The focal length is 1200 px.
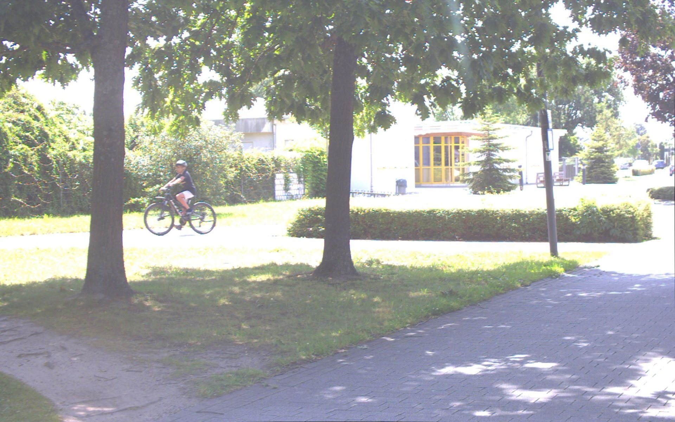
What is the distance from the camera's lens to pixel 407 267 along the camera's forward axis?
711 inches

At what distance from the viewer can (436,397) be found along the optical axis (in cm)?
835

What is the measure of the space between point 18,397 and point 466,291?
7144 mm

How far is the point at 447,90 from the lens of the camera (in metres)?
16.0

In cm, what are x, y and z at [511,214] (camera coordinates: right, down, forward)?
(341, 15, 2331)

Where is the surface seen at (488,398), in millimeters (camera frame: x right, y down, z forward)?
(1052, 1305, 8272)

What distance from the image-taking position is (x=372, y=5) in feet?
34.9

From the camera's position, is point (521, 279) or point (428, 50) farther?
point (521, 279)

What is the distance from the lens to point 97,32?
13.4 m

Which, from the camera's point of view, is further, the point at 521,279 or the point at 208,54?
the point at 208,54

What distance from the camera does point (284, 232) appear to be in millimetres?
24993

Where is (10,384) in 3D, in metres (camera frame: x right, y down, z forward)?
(-2.40, 1.30, 8.89)

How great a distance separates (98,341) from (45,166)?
19.8 metres

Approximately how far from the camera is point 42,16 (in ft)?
37.8

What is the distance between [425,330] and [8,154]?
63.7ft

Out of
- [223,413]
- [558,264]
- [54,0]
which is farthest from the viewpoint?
[558,264]

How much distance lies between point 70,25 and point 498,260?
8428 mm

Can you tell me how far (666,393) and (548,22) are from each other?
701 centimetres

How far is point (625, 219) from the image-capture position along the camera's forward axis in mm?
23197

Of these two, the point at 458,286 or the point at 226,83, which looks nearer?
the point at 458,286

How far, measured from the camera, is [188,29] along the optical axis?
16348 mm

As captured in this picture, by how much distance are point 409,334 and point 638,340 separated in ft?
6.94

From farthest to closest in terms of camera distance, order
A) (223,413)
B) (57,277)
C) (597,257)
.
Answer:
(597,257)
(57,277)
(223,413)
